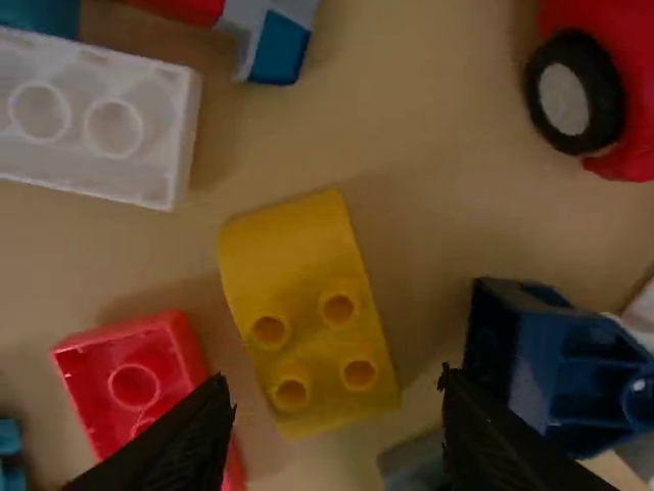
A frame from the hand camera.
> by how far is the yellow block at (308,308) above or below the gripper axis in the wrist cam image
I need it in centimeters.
up: 1.9
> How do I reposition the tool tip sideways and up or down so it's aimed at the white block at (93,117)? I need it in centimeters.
left: 5.5 / up: 6.0
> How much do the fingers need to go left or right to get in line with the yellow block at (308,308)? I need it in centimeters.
left: 0.7
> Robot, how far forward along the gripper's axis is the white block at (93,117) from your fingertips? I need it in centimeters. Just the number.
2.3
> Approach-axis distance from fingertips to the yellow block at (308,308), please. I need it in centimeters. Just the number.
0.9
